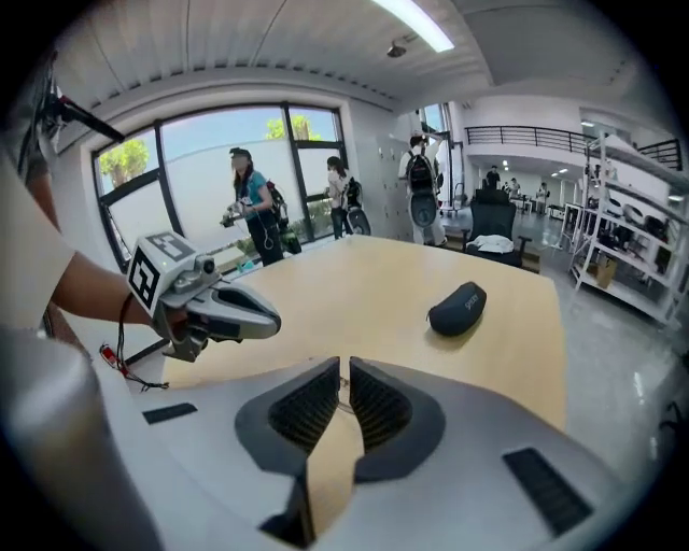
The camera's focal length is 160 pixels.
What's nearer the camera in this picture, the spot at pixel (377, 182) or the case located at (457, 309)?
Should be the case located at (457, 309).

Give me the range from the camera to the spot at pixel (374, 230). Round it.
259cm or so.

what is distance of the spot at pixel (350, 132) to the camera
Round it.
That's 206cm.

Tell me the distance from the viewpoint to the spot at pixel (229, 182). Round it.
About 165cm from the camera.

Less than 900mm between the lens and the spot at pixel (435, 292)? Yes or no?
Yes

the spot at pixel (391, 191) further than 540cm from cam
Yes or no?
No

